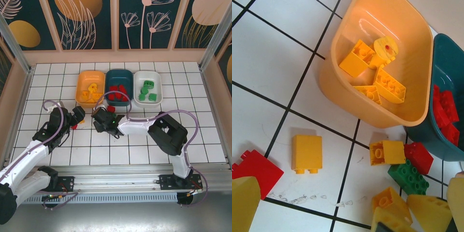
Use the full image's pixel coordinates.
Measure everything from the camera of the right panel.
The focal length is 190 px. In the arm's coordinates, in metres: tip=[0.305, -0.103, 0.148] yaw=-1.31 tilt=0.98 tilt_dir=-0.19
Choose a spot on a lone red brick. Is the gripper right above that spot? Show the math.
Lone red brick: at (255, 172)
Where the gripper would land: (279, 190)
Gap right in the picture ≈ -0.028 m
Gap up in the picture ≈ 0.016 m
Picture right, in the arm's axes = (cos(yaw), sin(yaw)) = (cos(-1.31), sin(-1.31)) = (0.258, -0.966)
Picture up, in the arm's axes = (-sin(yaw), cos(yaw)) = (0.966, 0.258)
Move = gap right * picture right + gap up * picture up = -0.028 * (0.258, -0.966) + 0.016 * (0.966, 0.258) = (0.008, 0.031) m
Goal = tip + move = (0.305, -0.103) + (0.008, 0.031) = (0.313, -0.072) m
Length of the move = sqrt(0.008^2 + 0.031^2) = 0.032 m
Lined up (within 0.02 m)? 0.032 >= 0.02, so no
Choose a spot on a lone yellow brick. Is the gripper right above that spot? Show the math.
Lone yellow brick: at (307, 151)
Where the gripper would land: (279, 190)
Gap right in the picture ≈ 0.021 m
Gap up in the picture ≈ 0.041 m
Picture right, in the arm's axes = (cos(yaw), sin(yaw)) = (cos(-1.31), sin(-1.31)) = (0.258, -0.966)
Picture up, in the arm's axes = (-sin(yaw), cos(yaw)) = (0.966, 0.258)
Move = gap right * picture right + gap up * picture up = 0.021 * (0.258, -0.966) + 0.041 * (0.966, 0.258) = (0.045, -0.010) m
Goal = tip + move = (0.305, -0.103) + (0.045, -0.010) = (0.350, -0.113) m
Length of the move = sqrt(0.045^2 + (-0.010)^2) = 0.046 m
Lined up (within 0.02 m)? 0.046 >= 0.02, so no
